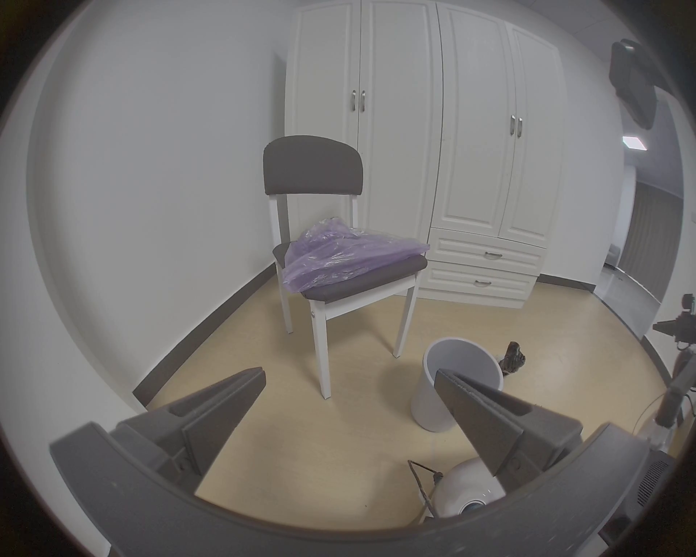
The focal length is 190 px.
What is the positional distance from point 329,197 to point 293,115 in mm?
487

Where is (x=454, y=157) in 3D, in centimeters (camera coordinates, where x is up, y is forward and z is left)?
(58.2, 72.1, -51.0)

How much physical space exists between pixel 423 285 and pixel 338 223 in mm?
736

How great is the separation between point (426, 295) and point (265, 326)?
3.094 feet

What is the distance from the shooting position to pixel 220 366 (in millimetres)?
640

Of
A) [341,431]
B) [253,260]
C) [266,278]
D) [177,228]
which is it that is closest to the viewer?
[341,431]

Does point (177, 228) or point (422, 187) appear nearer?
point (177, 228)

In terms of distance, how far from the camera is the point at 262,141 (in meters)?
0.93

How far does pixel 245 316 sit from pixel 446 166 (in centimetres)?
128.0

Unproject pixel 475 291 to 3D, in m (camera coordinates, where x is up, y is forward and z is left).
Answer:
(-0.070, 1.015, -0.785)

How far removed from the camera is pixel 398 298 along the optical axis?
112.7cm

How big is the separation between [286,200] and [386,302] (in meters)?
0.84

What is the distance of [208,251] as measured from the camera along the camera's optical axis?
2.443 ft

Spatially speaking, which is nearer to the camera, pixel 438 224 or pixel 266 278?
pixel 438 224

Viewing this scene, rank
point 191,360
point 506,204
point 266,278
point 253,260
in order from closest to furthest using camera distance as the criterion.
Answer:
point 191,360
point 506,204
point 253,260
point 266,278

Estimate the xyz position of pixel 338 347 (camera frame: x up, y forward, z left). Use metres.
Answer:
(-0.292, 0.777, 0.039)

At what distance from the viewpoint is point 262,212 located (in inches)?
43.39

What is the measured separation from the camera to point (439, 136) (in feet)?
2.27

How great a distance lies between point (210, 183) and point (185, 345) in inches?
28.58

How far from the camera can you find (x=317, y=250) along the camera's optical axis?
15.05 inches

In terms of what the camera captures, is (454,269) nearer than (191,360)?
No

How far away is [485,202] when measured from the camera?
783mm

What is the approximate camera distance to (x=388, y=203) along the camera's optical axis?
2.956ft
